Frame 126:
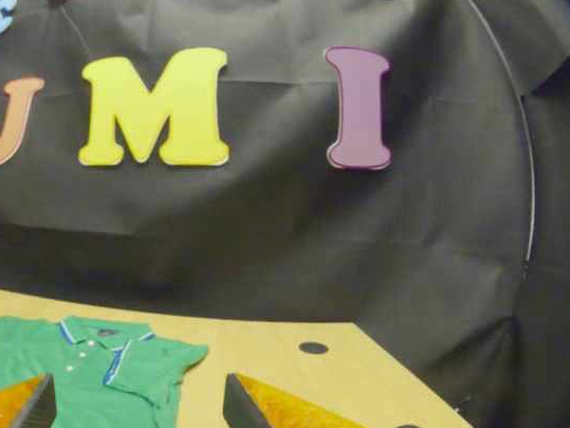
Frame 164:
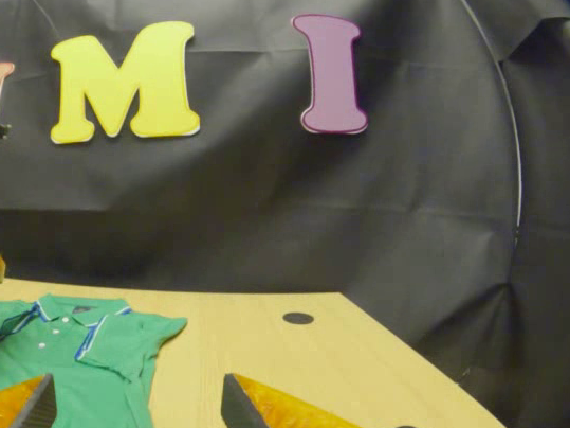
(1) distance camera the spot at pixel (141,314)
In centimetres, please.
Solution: 48.7 cm
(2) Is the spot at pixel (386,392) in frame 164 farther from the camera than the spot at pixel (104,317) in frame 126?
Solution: no
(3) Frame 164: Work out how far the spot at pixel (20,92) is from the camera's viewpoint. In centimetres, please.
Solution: 57.9 cm
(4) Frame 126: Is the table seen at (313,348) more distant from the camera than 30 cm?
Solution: yes
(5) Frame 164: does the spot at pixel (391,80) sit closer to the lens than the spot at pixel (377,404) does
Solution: no
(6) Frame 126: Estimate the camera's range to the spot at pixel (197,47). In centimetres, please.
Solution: 68.6 cm
